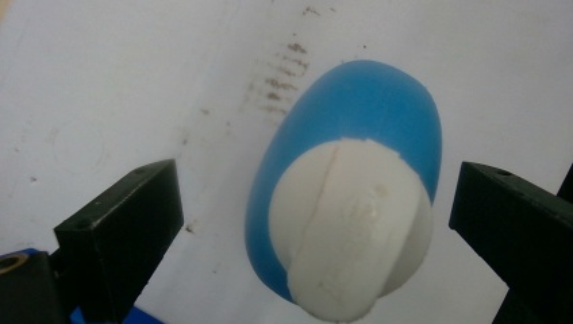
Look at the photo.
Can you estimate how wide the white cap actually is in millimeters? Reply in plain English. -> It's about 32 millimetres across.
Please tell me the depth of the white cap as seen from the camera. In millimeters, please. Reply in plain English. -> 52 millimetres, roughly.
